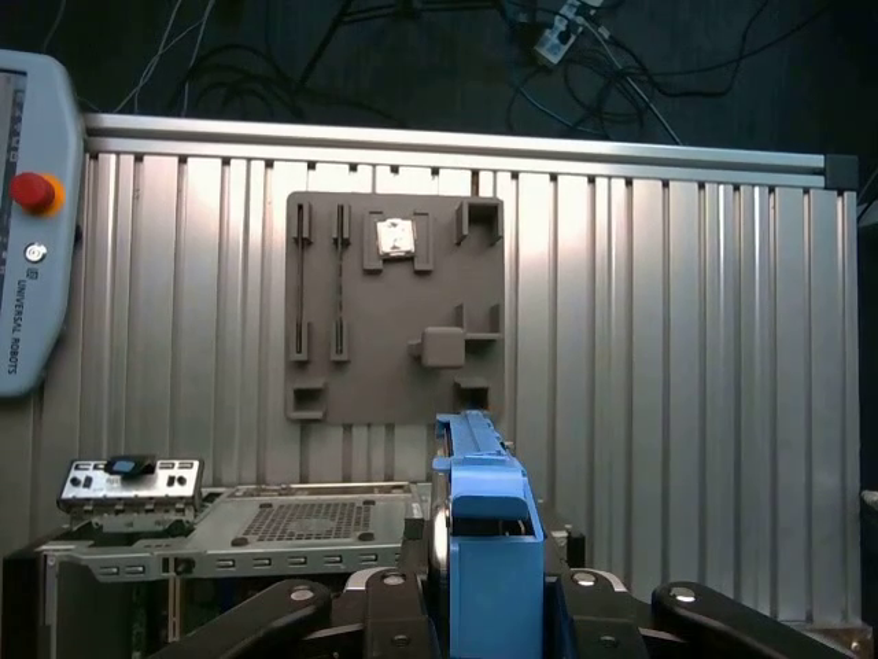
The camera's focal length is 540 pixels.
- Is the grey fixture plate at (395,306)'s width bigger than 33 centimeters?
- No.
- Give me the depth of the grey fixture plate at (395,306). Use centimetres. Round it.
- About 52 centimeters.
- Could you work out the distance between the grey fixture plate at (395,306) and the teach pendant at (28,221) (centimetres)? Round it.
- About 32 centimeters.
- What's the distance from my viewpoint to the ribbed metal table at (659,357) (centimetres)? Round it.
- About 55 centimeters.
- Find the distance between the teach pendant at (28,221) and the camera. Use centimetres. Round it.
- About 46 centimeters.
